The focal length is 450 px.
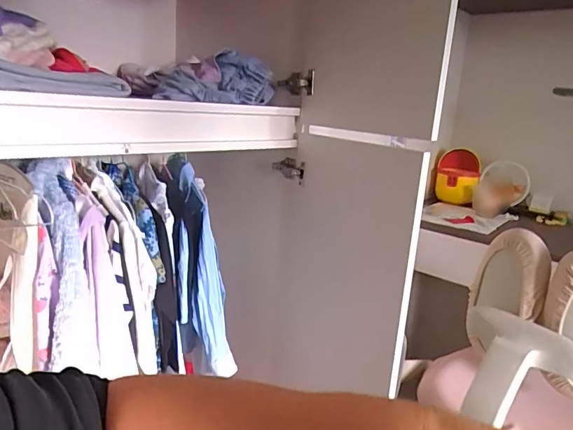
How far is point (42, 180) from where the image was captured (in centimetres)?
94.9

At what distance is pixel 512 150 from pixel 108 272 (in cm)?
154.7

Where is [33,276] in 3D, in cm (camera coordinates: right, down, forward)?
(-50.4, 12.3, 90.1)

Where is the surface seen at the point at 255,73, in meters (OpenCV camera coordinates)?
(-0.083, -0.377, 1.210)

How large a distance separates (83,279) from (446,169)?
141.3 cm

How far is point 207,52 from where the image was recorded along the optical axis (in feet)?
4.65

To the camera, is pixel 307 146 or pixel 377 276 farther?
pixel 377 276

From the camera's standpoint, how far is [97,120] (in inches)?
31.79

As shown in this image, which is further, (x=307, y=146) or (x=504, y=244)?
(x=307, y=146)

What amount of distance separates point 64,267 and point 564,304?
1006mm

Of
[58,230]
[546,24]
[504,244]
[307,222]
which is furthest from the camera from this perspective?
[546,24]

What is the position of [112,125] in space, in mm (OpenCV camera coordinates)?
(-321, -165, 836)

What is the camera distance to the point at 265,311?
164.2cm

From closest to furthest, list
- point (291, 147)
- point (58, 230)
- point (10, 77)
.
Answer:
1. point (10, 77)
2. point (58, 230)
3. point (291, 147)

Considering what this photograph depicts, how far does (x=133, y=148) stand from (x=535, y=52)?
1420mm

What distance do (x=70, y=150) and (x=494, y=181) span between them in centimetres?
161.6

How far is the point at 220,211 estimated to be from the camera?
141.1 cm

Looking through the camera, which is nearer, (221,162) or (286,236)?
(221,162)

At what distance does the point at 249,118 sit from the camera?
1.06 meters

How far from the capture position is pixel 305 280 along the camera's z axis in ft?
5.09

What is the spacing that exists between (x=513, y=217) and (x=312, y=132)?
2.881ft

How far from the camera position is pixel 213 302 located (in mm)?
1153

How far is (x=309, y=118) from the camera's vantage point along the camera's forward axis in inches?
47.78
